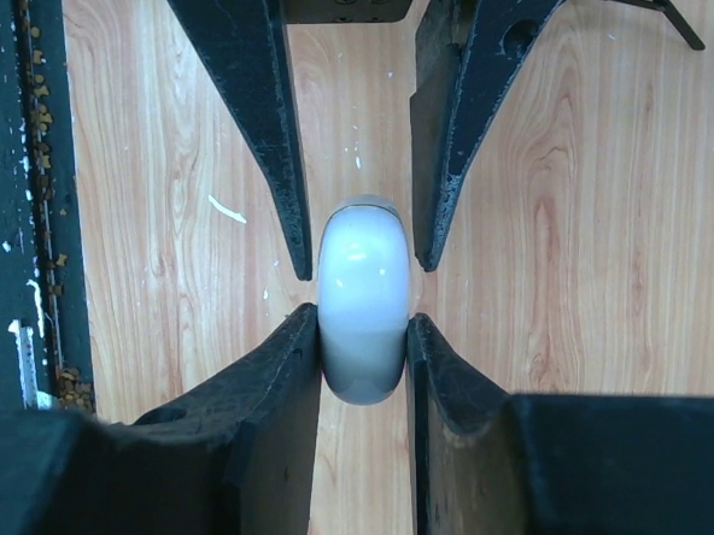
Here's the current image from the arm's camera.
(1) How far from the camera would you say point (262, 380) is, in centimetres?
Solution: Approx. 9.4 centimetres.
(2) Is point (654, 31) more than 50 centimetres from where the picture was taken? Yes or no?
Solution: No.
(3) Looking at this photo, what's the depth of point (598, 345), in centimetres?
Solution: Approx. 42.3 centimetres.
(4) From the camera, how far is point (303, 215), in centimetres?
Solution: Approx. 14.2 centimetres.
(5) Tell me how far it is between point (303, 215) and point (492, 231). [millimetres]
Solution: Approx. 292 millimetres.
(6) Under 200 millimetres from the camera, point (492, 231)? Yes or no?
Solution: No.
